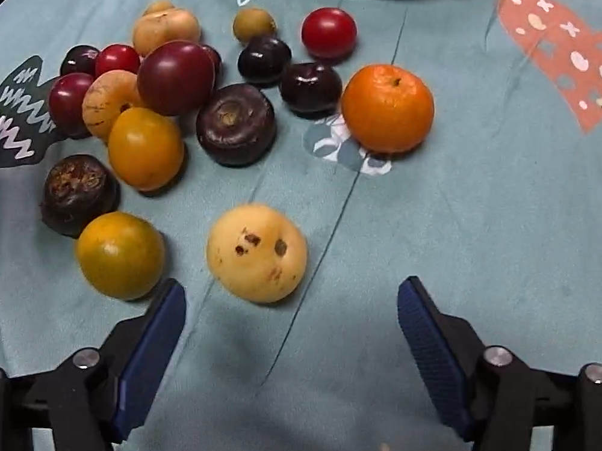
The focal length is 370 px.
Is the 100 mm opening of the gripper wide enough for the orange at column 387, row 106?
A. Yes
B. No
A

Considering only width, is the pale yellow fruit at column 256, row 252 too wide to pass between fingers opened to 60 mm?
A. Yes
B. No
B

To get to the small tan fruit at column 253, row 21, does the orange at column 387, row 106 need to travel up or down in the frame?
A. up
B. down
A

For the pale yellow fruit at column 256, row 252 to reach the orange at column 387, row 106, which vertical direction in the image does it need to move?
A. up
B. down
A

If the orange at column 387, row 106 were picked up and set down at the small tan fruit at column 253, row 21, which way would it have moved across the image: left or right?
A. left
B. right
A

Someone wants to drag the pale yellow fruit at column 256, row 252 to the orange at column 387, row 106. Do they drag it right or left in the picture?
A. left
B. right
B

